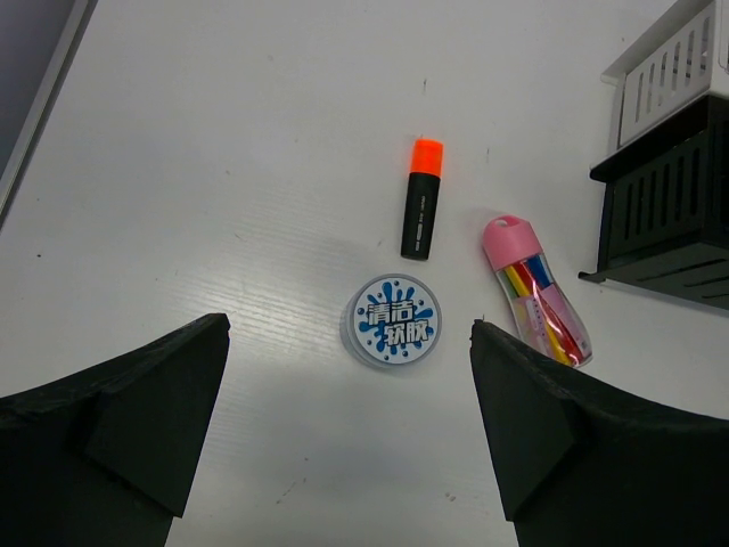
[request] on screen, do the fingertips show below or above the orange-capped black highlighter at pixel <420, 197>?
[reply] Below.
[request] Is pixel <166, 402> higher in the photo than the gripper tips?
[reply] No.
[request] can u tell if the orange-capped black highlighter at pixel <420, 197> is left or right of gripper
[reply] Right!
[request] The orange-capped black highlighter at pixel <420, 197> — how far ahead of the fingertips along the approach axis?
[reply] Approximately 210 millimeters.
